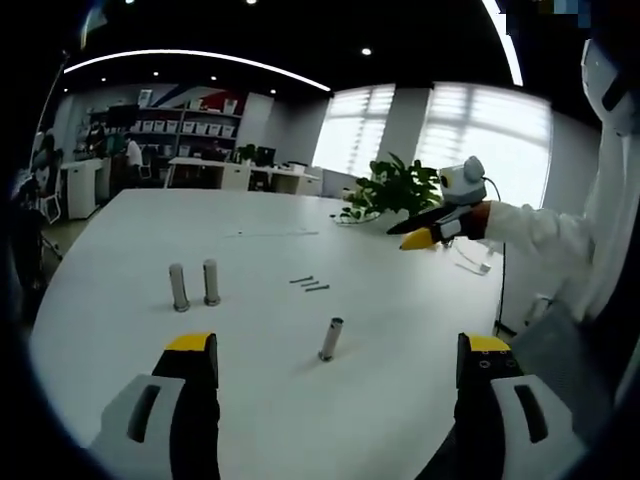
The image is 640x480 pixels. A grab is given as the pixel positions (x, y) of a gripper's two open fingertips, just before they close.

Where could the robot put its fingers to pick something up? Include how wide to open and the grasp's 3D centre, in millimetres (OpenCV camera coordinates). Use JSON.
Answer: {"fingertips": [[201, 289], [219, 275]], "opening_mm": 46, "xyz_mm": [-171, 52, 256]}

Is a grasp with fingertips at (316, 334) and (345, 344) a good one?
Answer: Yes

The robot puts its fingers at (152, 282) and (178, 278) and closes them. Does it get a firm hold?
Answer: No

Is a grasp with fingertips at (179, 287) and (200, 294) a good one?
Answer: No

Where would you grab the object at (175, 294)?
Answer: [[164, 288], [191, 285]]

